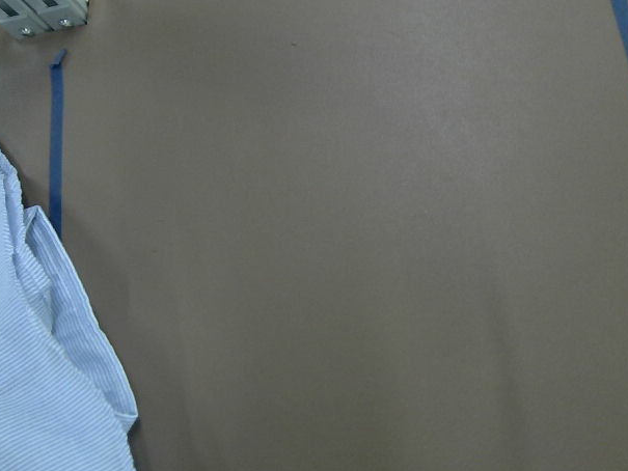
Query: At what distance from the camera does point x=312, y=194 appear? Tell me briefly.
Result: Somewhere near 12.4 inches.
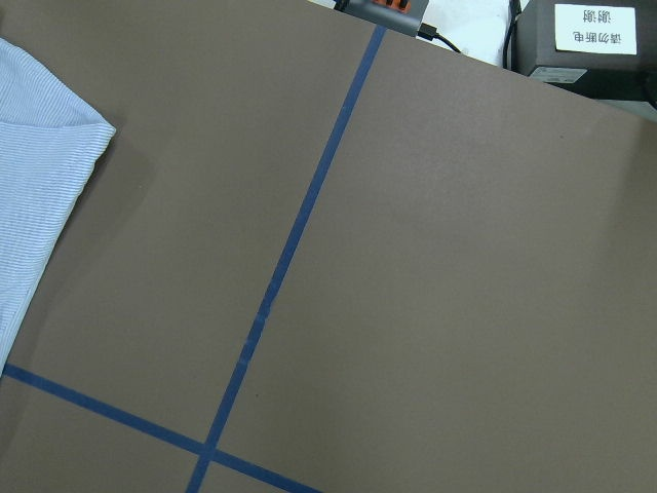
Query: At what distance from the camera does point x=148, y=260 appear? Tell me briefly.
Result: Somewhere near 16.1 inches.
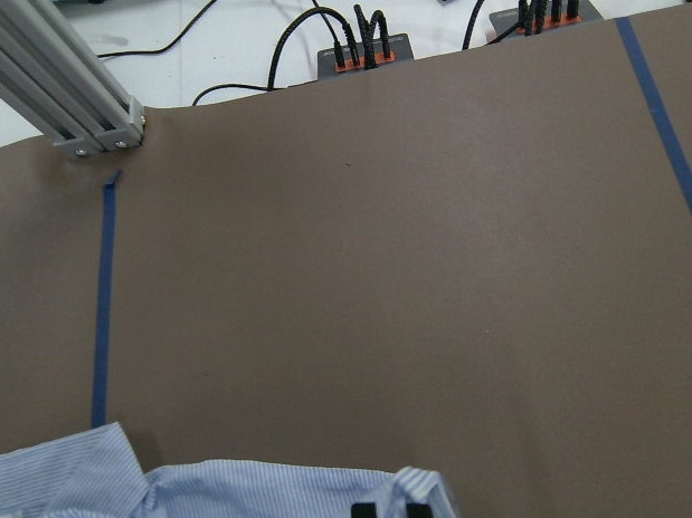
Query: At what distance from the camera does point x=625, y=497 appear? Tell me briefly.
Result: Somewhere near 10.8 inches.
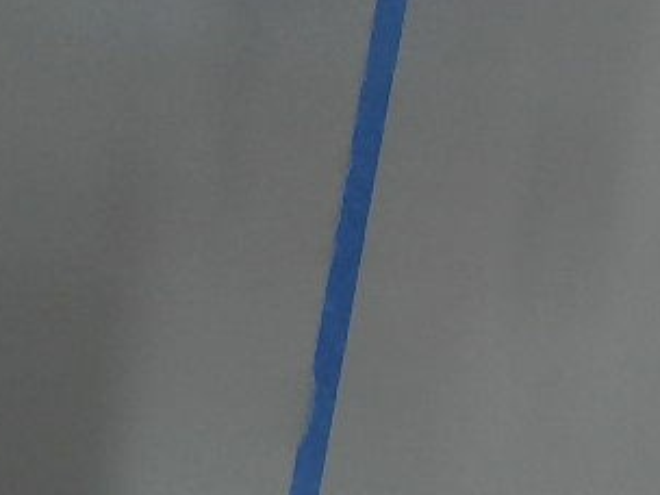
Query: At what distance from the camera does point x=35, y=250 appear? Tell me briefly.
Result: Somewhere near 12.8 inches.
